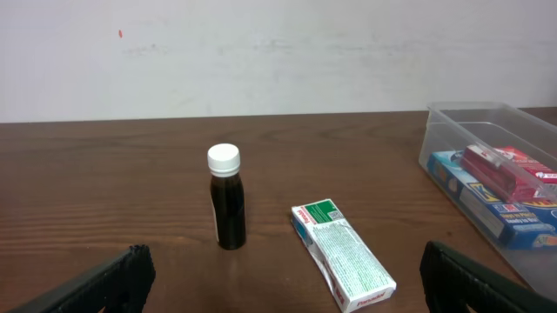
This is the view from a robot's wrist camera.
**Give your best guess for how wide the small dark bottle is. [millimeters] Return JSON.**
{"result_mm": 30}

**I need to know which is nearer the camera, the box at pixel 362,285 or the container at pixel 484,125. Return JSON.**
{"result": "box"}

